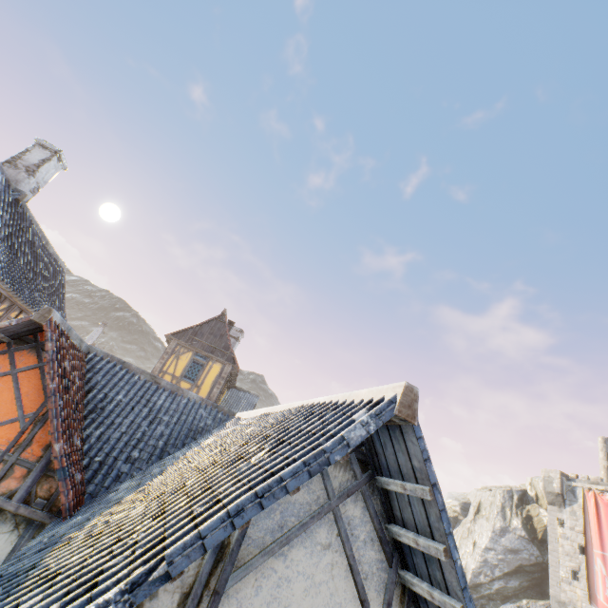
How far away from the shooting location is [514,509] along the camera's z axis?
31.2m

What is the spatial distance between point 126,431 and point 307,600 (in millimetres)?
6281

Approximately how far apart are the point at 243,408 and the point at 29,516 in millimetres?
18424

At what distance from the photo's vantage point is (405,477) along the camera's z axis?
285 cm

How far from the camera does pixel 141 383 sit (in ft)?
27.9

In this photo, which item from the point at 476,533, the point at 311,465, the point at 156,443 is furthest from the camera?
the point at 476,533

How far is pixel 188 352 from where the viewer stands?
1895 centimetres

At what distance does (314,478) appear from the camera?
3.02 metres

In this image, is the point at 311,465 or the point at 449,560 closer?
the point at 311,465

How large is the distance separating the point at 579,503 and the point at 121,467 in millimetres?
35960

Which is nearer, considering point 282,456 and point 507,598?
point 282,456

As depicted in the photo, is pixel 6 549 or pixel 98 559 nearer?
pixel 98 559

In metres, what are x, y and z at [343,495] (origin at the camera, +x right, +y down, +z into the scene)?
(0.39, 1.91, 3.04)

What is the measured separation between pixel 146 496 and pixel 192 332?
1662cm

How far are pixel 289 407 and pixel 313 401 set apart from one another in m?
0.95

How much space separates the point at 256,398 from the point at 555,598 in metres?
28.5

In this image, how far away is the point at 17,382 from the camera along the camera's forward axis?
5.68m

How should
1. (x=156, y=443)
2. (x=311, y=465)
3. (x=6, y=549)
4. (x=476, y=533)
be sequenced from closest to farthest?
(x=311, y=465)
(x=6, y=549)
(x=156, y=443)
(x=476, y=533)

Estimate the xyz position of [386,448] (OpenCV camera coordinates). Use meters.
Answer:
(0.82, 1.45, 3.05)

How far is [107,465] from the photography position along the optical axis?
6.40 metres

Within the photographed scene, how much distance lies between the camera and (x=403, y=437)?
2809mm

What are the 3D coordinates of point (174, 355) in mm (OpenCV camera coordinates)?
(-7971, 3183, 18688)

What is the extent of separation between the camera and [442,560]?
8.41ft
